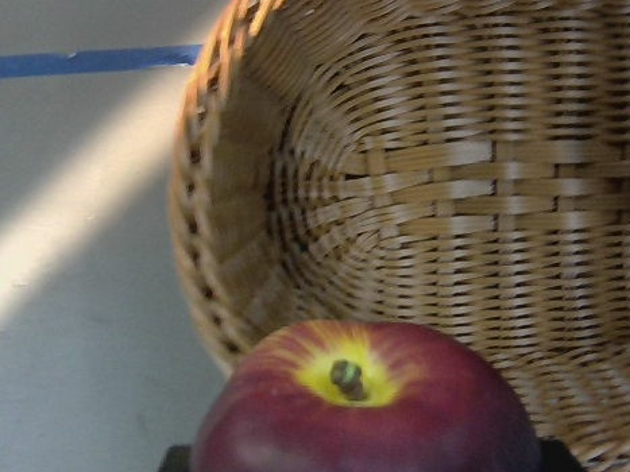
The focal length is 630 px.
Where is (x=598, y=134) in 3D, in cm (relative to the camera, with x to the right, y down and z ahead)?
(14.2, -5.1, 31.5)

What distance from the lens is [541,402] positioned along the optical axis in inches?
11.77

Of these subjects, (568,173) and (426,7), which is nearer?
(426,7)

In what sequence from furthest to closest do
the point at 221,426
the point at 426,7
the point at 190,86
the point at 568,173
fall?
the point at 568,173 > the point at 426,7 > the point at 190,86 > the point at 221,426

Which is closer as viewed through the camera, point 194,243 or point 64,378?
point 194,243

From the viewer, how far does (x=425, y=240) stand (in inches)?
12.41

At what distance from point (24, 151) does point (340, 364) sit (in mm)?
221

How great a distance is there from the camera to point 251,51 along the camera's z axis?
24.4cm

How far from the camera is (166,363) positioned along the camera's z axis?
318 millimetres

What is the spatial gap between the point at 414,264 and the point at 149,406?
0.15 meters

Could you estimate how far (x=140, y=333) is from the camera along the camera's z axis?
31.5 cm

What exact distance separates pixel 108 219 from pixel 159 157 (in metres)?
0.04

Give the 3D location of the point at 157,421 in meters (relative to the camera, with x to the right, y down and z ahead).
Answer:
(-0.081, 0.095, 0.322)

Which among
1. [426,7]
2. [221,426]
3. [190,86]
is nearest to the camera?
[221,426]

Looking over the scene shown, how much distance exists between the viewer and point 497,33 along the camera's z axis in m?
0.30

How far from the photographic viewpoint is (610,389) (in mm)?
307

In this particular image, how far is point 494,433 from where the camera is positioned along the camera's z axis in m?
0.13

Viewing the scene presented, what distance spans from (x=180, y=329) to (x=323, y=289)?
2.95 inches

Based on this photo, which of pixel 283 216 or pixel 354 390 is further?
pixel 283 216

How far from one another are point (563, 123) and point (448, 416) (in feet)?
0.75

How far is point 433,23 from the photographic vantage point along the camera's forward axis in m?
0.30

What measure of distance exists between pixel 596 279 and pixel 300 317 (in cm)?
15.7

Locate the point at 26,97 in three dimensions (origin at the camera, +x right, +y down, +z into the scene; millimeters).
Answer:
(-135, -65, 294)
